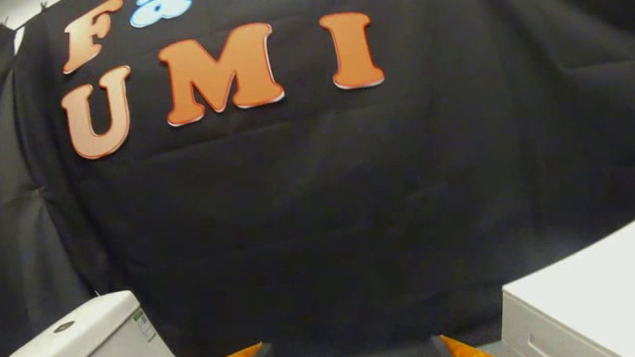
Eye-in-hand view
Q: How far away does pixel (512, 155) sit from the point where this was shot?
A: 1.045 meters
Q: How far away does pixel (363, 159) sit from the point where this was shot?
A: 1.070 meters
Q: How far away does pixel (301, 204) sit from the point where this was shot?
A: 1.071 meters
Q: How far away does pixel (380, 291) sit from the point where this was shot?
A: 1.119 meters
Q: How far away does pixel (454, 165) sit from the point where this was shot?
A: 1.076 meters
